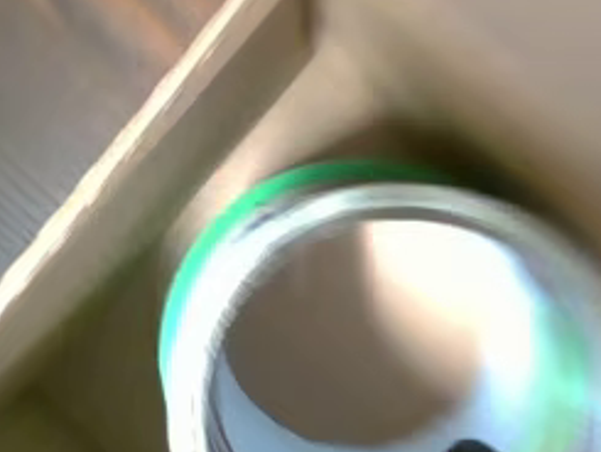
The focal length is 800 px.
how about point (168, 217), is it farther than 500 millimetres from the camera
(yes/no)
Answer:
No.
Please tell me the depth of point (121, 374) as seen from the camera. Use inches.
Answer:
9.3 inches.
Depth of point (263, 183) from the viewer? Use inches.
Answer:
9.1 inches.
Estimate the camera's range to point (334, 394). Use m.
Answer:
0.235 metres.
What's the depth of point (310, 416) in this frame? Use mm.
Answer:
236 millimetres.
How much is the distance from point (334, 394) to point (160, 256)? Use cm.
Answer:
6.5 centimetres.
